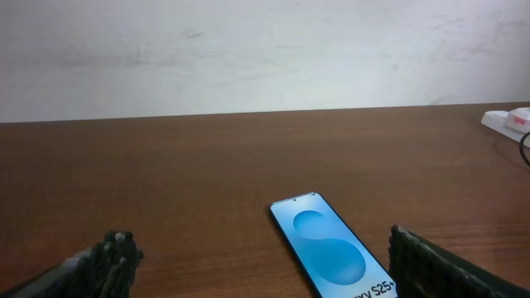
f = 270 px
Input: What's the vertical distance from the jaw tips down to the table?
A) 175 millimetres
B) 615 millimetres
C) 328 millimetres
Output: A) 175 millimetres
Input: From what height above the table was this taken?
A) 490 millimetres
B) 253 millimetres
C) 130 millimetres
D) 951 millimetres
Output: B) 253 millimetres
